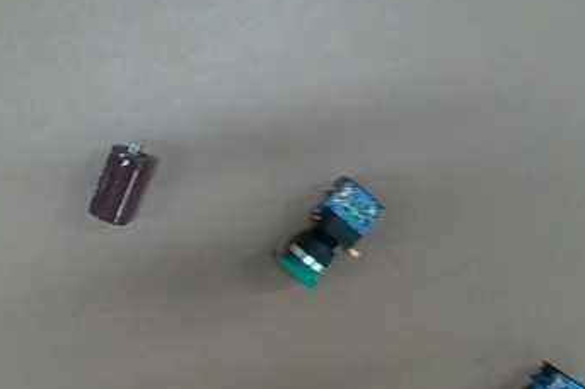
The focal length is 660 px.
Q1. A person stands opposite the camera, facing it. Is 'reach left from the green-capped button at <328, 238>' the right advice for getting the small dark cylinder at <123, 185>?
A1. No.

Q2. To approach the small dark cylinder at <123, 185> from the side facing the green-capped button at <328, 238>, do I come in from the right or left, in the camera view?
A2. Right.

